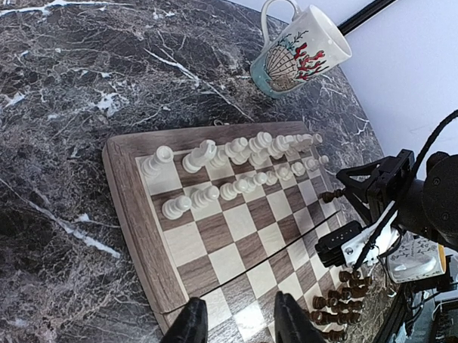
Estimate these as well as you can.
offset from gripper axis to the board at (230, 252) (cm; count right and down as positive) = (-0.7, +6.9)
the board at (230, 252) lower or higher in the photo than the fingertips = higher
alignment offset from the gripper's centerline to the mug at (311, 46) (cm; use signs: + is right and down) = (+9.4, -10.9)
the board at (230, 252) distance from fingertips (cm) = 12.9
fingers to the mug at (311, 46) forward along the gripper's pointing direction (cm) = 27.6
